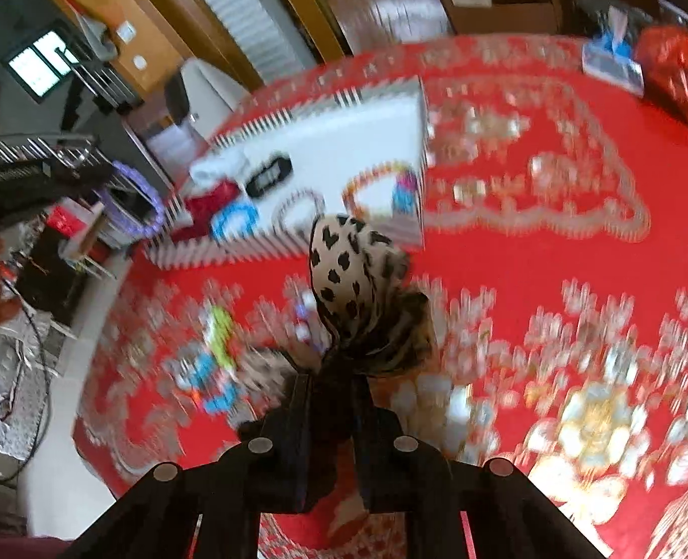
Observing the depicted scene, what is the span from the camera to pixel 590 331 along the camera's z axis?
143 mm

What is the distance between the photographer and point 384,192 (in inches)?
10.27

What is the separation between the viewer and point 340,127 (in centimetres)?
35.6

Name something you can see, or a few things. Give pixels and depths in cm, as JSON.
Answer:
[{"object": "leopard bow", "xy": [352, 271], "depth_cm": 11.7}, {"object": "bench", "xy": [523, 261], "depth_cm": 18.5}]

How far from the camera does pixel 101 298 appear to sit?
213.2cm

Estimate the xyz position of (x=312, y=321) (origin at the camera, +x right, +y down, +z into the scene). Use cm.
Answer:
(-2.3, 3.0, 22.2)

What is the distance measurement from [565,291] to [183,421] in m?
0.30

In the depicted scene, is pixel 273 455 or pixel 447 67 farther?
pixel 447 67

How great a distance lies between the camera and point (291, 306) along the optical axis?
237mm

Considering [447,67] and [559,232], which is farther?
[447,67]

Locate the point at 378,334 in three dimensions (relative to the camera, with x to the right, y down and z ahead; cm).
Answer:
(1.5, 2.3, 12.8)

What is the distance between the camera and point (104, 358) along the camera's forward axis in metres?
0.32

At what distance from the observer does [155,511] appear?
0.04 m

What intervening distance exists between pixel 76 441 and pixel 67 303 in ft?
10.54

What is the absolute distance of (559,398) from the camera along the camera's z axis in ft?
0.44

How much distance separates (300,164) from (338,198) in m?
0.10

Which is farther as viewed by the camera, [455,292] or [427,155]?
[427,155]

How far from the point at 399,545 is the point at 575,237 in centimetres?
22.8
